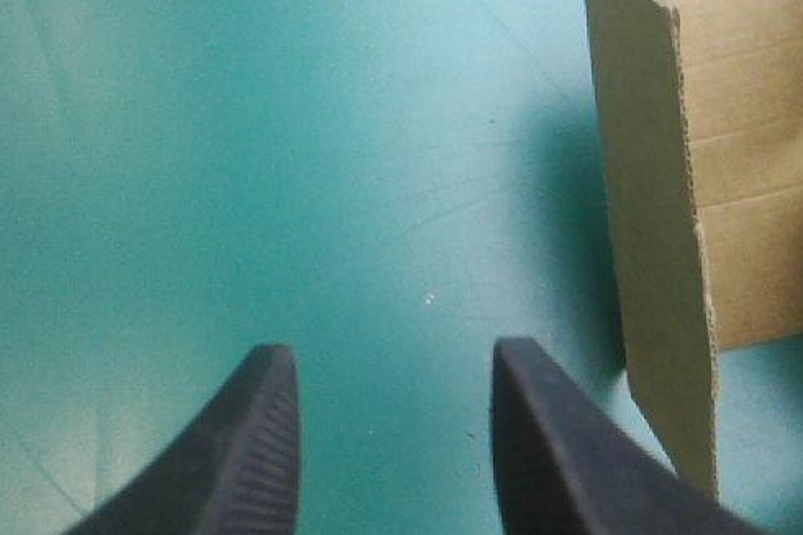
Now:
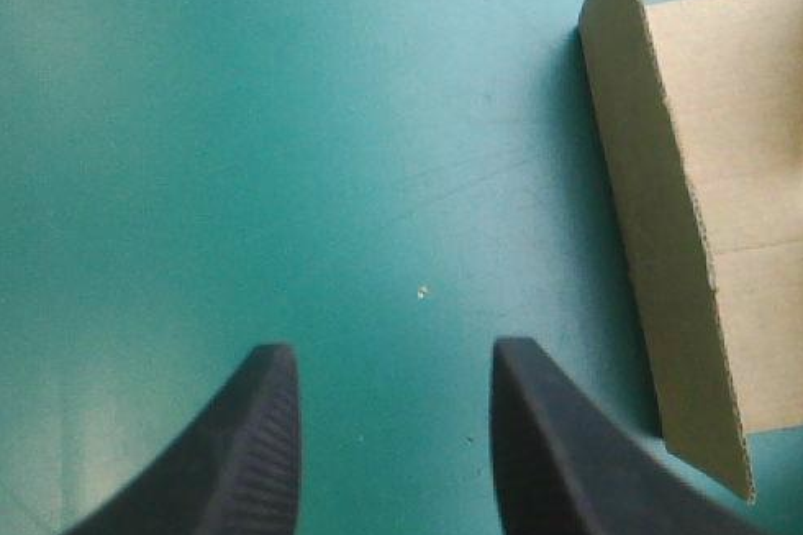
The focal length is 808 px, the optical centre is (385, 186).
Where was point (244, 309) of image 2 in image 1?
[267, 310]
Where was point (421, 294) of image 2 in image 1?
[428, 300]
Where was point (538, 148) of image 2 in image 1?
[536, 169]
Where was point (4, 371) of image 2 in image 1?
[46, 363]
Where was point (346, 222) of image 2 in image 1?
[361, 233]
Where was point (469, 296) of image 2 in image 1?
[472, 302]
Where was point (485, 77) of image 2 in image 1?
[489, 105]
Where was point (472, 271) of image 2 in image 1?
[475, 280]
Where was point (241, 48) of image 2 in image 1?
[269, 75]
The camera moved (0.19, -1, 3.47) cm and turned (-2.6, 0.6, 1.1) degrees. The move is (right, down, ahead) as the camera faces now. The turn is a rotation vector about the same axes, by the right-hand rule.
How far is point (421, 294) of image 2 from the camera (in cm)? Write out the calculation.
Match in image 1: (428, 300)
Lens distortion: small
With the camera's turn undone = (428, 300) rotated by (2.6, -0.6, -1.1) degrees = (421, 262)
Parallax in y = 262 − 294 = -32 px
Pixels from centre = 262 − 186 = 76 px
Depth = (focal length × move down − pixels from centre × move ahead) ÷ parallax = (808 × (-1) − 76 × 3.47) ÷ (-32) = (-808 − 263.72) ÷ (-32) = -1071.72 ÷ (-32) = 33.5 cm
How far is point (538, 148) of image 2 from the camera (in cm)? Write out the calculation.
Match in image 1: (536, 169)
Lens distortion: small
With the camera's turn undone = (536, 169) rotated by (2.6, -0.6, -1.1) degrees = (527, 130)
Parallax in y = 130 − 148 = -18 px
Pixels from centre = 130 − 186 = -56 px
Depth = (focal length × move down − pixels from centre × move ahead) ÷ parallax = (808 × (-1) − (-56) × 3.47) ÷ (-18) = (-808 − (-194.32)) ÷ (-18) = -613.68 ÷ (-18) = 34.1 cm
